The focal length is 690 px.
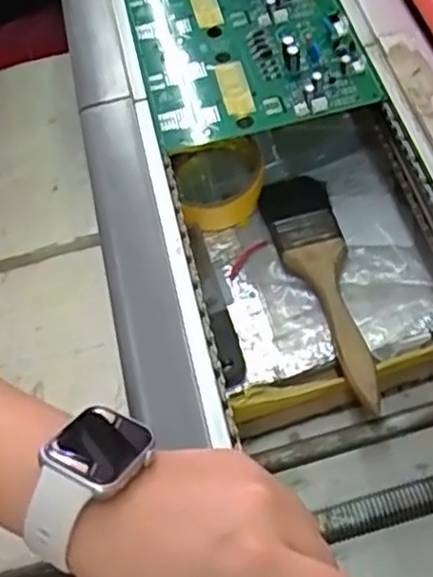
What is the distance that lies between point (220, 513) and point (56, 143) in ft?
1.915

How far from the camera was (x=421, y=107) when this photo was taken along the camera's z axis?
1.481 feet

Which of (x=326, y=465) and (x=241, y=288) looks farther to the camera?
(x=241, y=288)

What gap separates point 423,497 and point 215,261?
217mm

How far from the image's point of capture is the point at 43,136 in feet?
2.538

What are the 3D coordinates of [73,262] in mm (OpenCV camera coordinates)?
(-140, -27, 696)

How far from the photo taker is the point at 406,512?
1.346ft

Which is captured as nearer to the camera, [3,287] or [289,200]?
[289,200]

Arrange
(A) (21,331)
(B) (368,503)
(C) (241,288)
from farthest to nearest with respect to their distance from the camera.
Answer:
(A) (21,331) → (C) (241,288) → (B) (368,503)

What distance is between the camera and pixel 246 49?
510 millimetres

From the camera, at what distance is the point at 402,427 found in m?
0.432

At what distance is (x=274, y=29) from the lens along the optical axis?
51.1 centimetres

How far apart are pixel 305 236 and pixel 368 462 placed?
0.524 ft

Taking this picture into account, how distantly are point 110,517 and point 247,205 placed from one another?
298mm

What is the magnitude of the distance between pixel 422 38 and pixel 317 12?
9.0cm

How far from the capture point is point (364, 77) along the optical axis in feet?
1.577

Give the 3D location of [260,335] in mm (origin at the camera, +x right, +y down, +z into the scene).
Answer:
(31, 32, 486)

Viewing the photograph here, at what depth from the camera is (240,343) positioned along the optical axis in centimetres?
48.3

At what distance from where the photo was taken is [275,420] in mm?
468

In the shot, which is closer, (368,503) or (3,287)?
(368,503)

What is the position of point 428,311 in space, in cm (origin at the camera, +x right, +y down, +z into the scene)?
(14.8, 1.6, 47.8)

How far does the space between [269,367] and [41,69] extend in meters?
0.547

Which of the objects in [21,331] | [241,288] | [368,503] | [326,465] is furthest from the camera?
[21,331]
